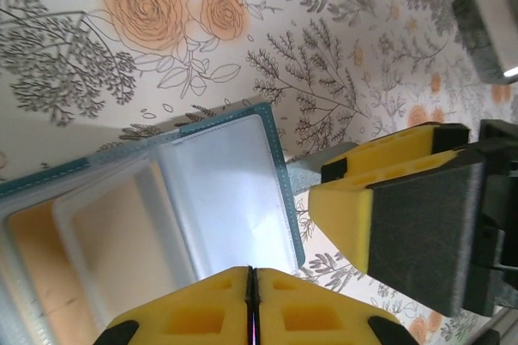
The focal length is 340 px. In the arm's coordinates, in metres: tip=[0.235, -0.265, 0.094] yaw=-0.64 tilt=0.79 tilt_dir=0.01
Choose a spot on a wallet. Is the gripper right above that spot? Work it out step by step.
Wallet: pixel (226, 202)
Going straight down, the gripper lands at: (158, 240)
Gap right in the picture ≈ 0.044 m
Gap up in the picture ≈ 0.011 m
Picture right, in the arm's axes = (cos(yaw), sin(yaw)) = (cos(-0.64), sin(-0.64)) = (0.802, -0.597)
Picture up, in the arm's axes = (-sin(yaw), cos(yaw)) = (0.597, 0.802)
Move = gap right × picture right + gap up × picture up = 0.044 × (0.802, -0.597) + 0.011 × (0.597, 0.802) = (0.042, -0.017) m
New position = tip + move = (0.235, -0.265) + (0.042, -0.017) = (0.277, -0.282) m
Distance to move = √(0.042² + (-0.017)²) = 0.045 m
Lined up (within 0.02 m)? 0.045 ≥ 0.02, so no
